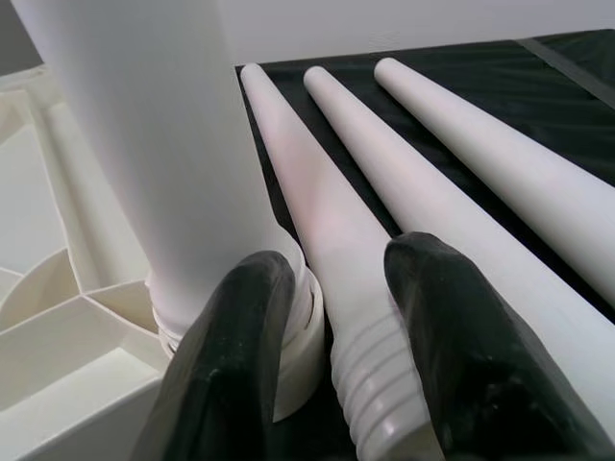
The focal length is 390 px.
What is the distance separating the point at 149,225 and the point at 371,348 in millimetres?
58

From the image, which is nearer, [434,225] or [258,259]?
[258,259]

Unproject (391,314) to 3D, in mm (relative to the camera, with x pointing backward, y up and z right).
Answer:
(-99, -23, 21)

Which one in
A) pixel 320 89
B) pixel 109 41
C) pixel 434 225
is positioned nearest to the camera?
pixel 109 41

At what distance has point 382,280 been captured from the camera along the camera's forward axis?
11.2 cm

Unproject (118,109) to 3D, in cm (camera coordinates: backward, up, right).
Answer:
(-6.9, 2.1, -3.4)

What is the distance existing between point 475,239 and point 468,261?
0.080 meters

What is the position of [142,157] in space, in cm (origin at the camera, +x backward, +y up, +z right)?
(-7.4, 1.3, -3.1)

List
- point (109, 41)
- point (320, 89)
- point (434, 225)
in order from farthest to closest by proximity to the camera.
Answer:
point (320, 89)
point (434, 225)
point (109, 41)

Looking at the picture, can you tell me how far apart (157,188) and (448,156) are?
22.6cm

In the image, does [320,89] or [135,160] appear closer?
[135,160]

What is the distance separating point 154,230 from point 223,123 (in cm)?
2.8

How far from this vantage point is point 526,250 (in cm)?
14.0

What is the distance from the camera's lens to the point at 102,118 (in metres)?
0.070

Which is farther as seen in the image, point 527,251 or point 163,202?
point 527,251

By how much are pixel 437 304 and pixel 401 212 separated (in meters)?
0.124

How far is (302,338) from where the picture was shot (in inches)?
4.24

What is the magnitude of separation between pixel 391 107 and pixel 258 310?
0.316 metres

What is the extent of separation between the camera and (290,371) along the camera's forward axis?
0.345 ft

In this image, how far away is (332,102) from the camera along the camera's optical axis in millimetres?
296

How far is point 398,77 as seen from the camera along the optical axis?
33.0 cm

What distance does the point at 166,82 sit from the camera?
2.71 inches

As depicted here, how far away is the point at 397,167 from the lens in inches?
8.00
